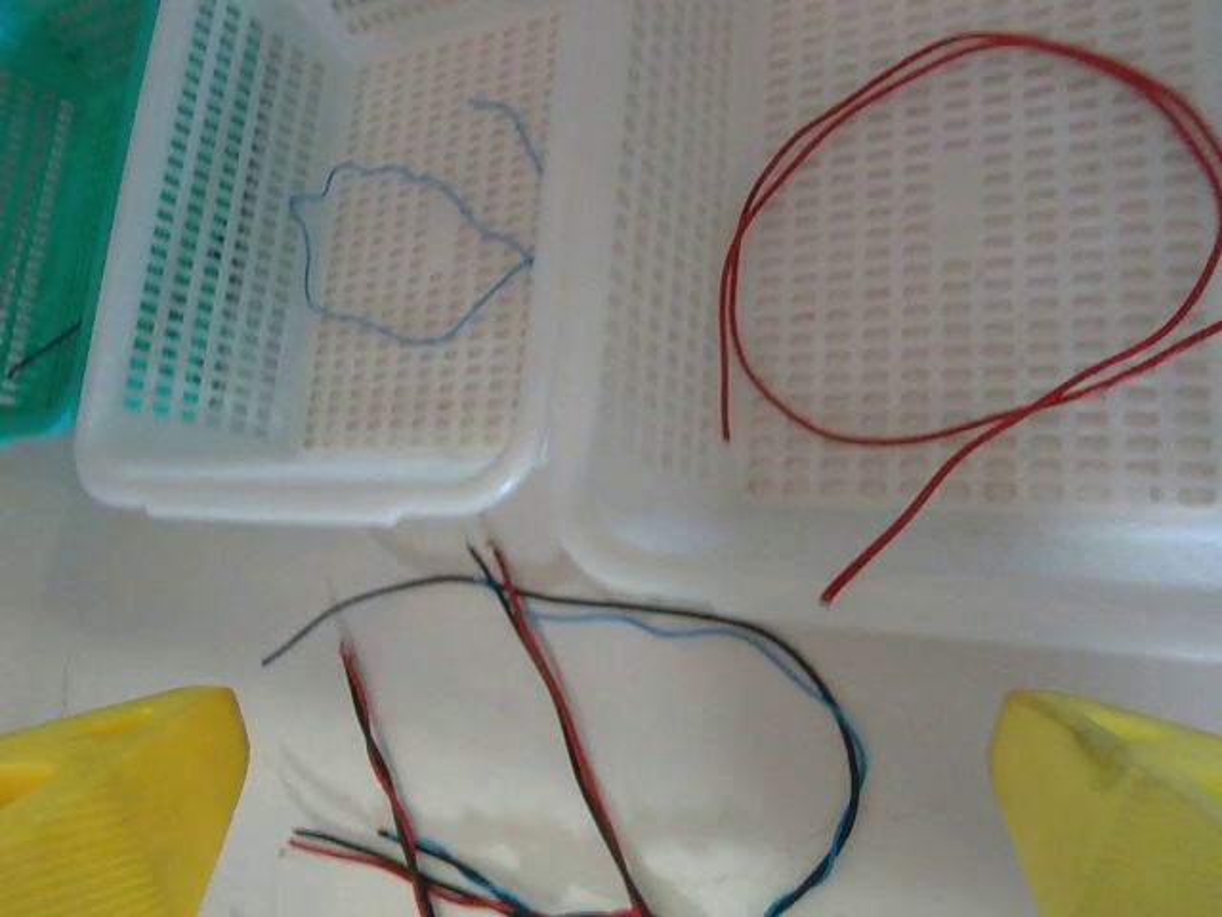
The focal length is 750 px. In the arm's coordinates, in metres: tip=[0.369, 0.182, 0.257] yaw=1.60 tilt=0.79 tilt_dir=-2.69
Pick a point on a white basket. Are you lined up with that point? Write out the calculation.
White basket: pixel (239, 405)
Going straight down, the gripper lands at: (835, 666)
Offset right in the picture: about -0.315 m
Offset up in the picture: about 0.139 m
Picture right, in the arm's axes = (cos(yaw), sin(yaw)) = (cos(1.60), sin(1.60)) = (-0.029, 1.000)
Picture up, in the arm's axes = (-sin(yaw), cos(yaw)) = (-1.000, -0.029)
Move = offset right * picture right + offset up * picture up = -0.315 * (-0.029, 1.000) + 0.139 * (-1.000, -0.029) = (-0.130, -0.319) m
Target = tip + move = (0.369, 0.182) + (-0.130, -0.319) = (0.239, -0.137) m
Length of the move = sqrt((-0.130)^2 + (-0.319)^2) = 0.344 m
Lined up (within 0.02 m)? 0.344 >= 0.02, so no
